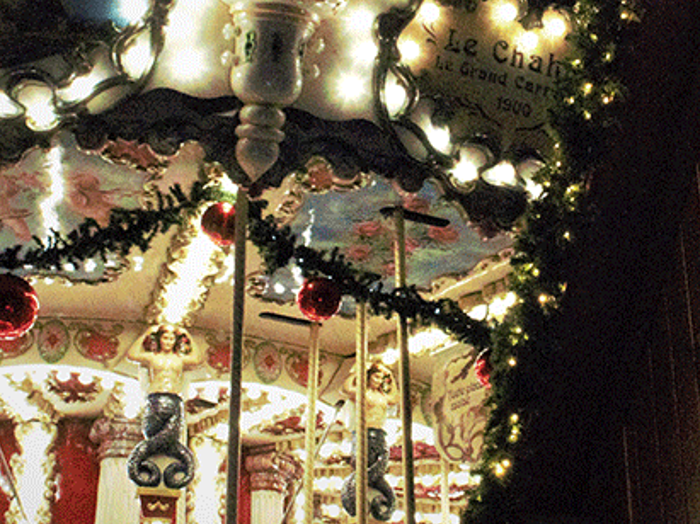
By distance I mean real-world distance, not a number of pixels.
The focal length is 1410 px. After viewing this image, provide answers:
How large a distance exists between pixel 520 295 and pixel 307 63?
5.39 ft

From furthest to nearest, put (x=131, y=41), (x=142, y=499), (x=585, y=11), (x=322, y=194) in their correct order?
(x=142, y=499) → (x=322, y=194) → (x=131, y=41) → (x=585, y=11)

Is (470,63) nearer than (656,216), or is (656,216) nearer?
(656,216)

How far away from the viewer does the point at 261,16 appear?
20.1ft

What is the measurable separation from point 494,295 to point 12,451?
6.51 m

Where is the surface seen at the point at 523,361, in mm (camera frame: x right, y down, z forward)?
(654, 372, 5308)

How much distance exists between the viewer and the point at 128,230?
6802mm

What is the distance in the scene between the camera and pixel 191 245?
9769 millimetres

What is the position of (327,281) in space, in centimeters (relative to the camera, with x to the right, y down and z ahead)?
(-10, 9, 695)

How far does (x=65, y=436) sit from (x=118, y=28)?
8.79 metres

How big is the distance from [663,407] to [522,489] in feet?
2.19

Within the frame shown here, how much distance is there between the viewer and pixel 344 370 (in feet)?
40.2

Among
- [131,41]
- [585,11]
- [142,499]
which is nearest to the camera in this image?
[585,11]

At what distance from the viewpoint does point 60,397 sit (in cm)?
1286

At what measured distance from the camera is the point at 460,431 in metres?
8.70

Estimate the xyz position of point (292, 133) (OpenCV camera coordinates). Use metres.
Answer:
(-0.26, -0.58, 6.35)

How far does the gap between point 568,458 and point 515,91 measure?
1.78m

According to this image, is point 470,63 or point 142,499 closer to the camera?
point 470,63

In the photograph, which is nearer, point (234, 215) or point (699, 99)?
point (699, 99)

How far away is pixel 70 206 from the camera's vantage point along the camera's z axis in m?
9.01

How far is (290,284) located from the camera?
1000 cm

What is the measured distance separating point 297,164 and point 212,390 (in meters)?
6.37

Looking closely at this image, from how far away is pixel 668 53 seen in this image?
5.06 metres
